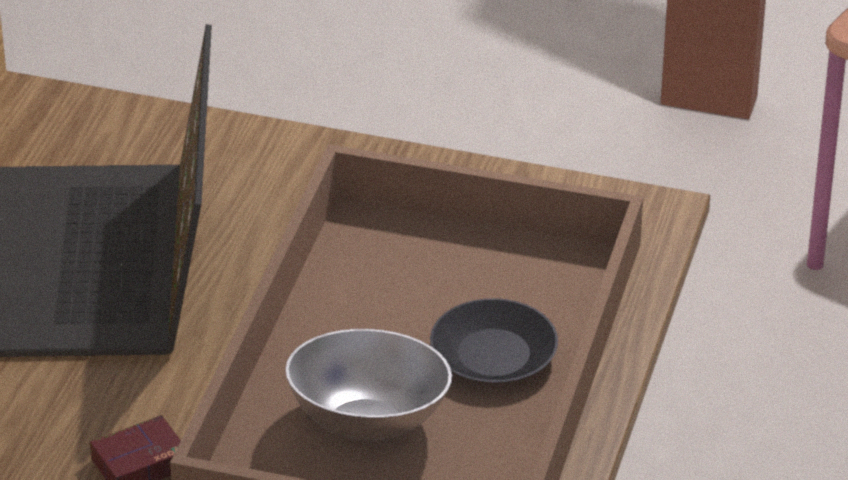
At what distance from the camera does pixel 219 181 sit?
3.79 metres

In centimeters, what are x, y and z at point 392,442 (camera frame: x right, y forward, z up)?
(-3.6, 341.0, -23.0)

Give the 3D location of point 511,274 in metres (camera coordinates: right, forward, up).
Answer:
(0.106, 3.645, -0.042)

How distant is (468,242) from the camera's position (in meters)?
3.69

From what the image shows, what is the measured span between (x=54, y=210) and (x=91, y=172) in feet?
0.28

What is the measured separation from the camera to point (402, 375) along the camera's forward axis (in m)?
3.46

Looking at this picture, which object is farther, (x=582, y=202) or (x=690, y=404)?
(x=690, y=404)

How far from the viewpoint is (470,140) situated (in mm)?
5206

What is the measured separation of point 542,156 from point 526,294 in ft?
5.16

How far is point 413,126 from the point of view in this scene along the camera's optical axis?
5237 millimetres

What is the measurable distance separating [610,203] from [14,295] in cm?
72.8

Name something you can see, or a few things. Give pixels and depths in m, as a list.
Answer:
- laptop [101,249]: 3.665 m
- plate [494,339]: 3.544 m

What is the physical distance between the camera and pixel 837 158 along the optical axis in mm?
5167

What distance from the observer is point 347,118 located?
525.5 centimetres

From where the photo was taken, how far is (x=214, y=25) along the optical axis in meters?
5.48

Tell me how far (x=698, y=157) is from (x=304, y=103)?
2.300 ft

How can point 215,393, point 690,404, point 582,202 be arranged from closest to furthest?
point 215,393
point 582,202
point 690,404

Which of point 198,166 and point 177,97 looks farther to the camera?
point 177,97
